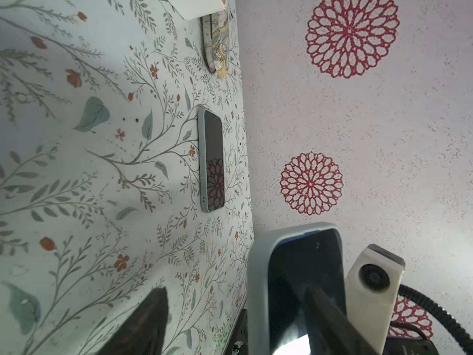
Query: Determine the left-right offset of the phone at pixel <210, 123> from the fingertips. (Unit: cm) No need to be exact. Spell it out.
Result: left by five centimetres
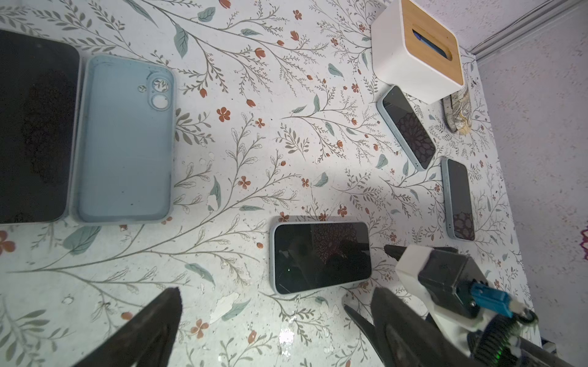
Query: Determine the left-right offset of the light blue phone case at pixel <123, 164> from the fingertips. (Unit: cm) No need to be exact. Spell it out.
Result: left by fourteen centimetres
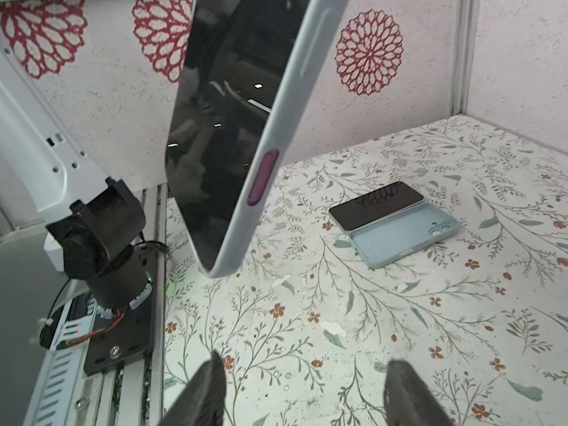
Query: Determine the left-right offset of the pale blue-grey phone case at pixel <397, 236> from the fingertips. (Unit: cm) No need to be exact. Spell it out.
Result: right by thirteen centimetres
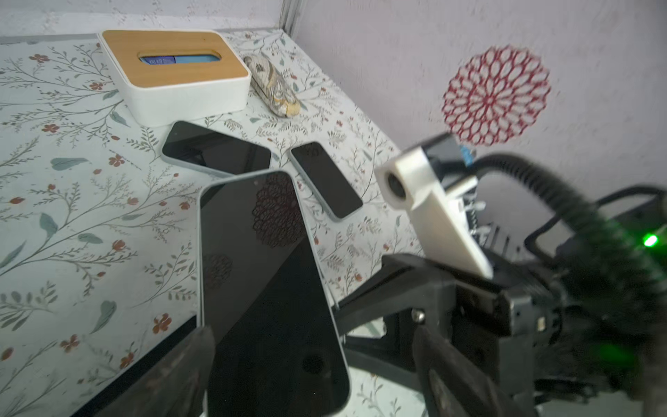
Query: Determine the left-right offset of the black phone at pixel <279, 372> from the fingertips. (Unit: cm) No need to be exact. Spell it out.
Result: left by two centimetres
